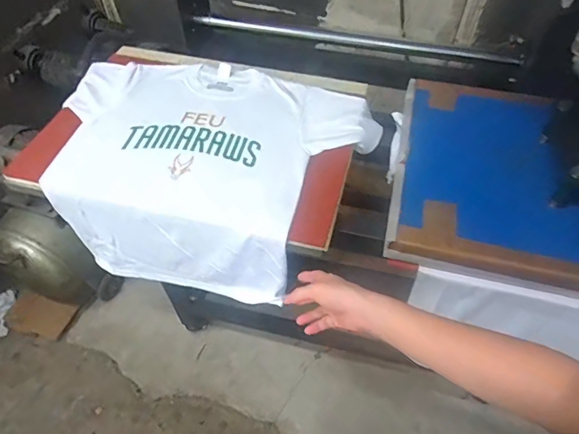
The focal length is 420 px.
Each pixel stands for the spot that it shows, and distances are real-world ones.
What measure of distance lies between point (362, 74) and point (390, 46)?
0.360 feet

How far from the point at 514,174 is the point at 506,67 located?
321 millimetres

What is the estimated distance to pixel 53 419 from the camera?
4.143ft

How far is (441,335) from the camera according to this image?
1.438 ft

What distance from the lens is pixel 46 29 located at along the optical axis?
1294 mm

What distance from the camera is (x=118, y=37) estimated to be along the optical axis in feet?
4.540

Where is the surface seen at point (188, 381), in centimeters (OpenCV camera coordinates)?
(-31.5, 51.3, 131.0)

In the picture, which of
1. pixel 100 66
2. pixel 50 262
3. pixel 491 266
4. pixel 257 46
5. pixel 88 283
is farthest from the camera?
pixel 88 283

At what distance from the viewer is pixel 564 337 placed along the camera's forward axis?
0.644m

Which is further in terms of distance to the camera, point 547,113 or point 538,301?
point 547,113

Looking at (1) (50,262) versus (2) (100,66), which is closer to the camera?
(2) (100,66)

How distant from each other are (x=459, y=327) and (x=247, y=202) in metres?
0.395

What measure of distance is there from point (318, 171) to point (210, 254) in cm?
25.0

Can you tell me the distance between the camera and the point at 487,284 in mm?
618

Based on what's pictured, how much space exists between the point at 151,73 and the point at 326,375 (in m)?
0.994

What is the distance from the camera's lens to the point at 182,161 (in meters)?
0.772

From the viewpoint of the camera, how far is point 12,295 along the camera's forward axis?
1.503m

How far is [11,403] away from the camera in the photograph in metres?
1.290

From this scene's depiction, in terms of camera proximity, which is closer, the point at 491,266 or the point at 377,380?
the point at 491,266

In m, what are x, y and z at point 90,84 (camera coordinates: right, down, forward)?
(-0.428, -0.284, 0.900)

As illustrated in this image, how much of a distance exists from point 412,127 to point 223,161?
369 mm

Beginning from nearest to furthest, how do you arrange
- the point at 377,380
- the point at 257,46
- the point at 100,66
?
the point at 100,66 < the point at 257,46 < the point at 377,380

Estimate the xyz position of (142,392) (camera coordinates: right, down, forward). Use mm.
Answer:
(-456, 543, 1298)
